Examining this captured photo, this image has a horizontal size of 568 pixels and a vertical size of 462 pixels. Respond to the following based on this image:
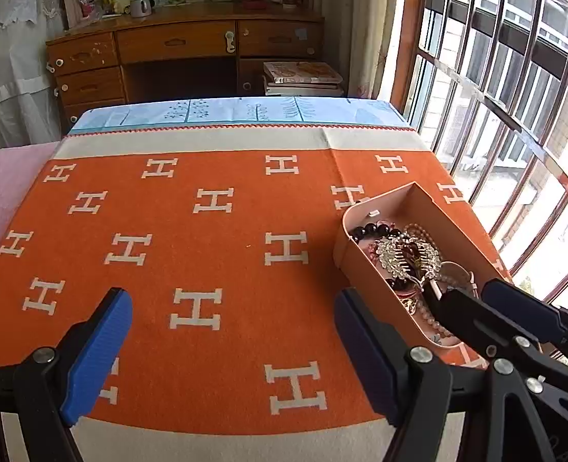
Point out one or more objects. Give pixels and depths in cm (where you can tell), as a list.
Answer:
- pink box (360, 262): 28.1 cm
- barred window (549, 86)
- wooden desk (186, 45): 103.2 cm

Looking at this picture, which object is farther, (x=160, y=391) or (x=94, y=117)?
(x=94, y=117)

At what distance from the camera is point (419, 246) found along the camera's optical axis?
1.024 ft

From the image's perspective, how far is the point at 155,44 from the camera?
1.00m

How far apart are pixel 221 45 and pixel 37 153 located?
80.4 cm

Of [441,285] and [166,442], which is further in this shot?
[441,285]

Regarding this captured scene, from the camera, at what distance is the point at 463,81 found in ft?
2.21

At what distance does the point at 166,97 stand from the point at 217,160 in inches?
43.06

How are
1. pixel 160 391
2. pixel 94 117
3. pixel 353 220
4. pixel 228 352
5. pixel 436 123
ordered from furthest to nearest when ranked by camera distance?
1. pixel 436 123
2. pixel 94 117
3. pixel 353 220
4. pixel 228 352
5. pixel 160 391

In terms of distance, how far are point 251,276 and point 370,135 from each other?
1.113ft

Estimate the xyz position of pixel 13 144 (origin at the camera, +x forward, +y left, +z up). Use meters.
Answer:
(1.052, 1.288, 0.397)

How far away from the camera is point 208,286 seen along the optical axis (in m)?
0.29

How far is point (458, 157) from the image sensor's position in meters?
0.79

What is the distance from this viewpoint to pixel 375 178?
0.43 meters

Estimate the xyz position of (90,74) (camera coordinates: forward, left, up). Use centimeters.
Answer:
(102.8, 80.6, 66.2)

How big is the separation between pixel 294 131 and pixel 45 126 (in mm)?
1325

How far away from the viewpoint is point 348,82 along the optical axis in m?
0.96

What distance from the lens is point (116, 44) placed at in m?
0.96
